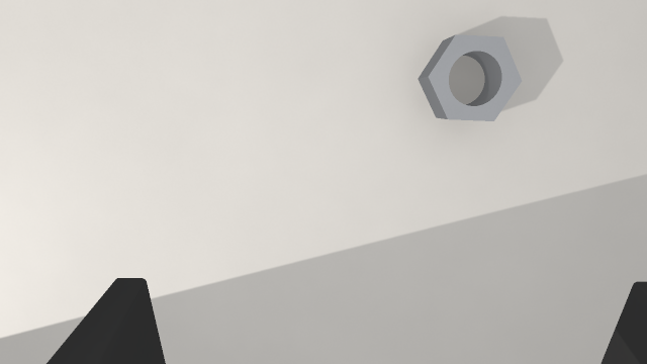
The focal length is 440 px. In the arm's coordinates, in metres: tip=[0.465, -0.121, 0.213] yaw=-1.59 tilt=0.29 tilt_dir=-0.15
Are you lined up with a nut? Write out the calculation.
Nut: at (493, 71)
Where the gripper would land: (339, 188)
Error right in the picture ≈ 0.061 m
Error up in the picture ≈ 0.050 m
Picture right, in the arm's axes = (cos(yaw), sin(yaw)) = (cos(-1.59), sin(-1.59)) = (-0.019, -1.000)
Picture up, in the arm's axes = (-sin(yaw), cos(yaw)) = (1.000, -0.019)
Move = error right · picture right + error up · picture up = 0.061 · (-0.019, -1.000) + 0.050 · (1.000, -0.019) = (0.049, -0.062) m
Target = tip + move = (0.465, -0.121) + (0.049, -0.062) = (0.514, -0.183) m
Distance to move = √(0.049² + (-0.062)²) = 0.079 m
Lined up (within 0.02 m)? 0.079 ≥ 0.02, so no
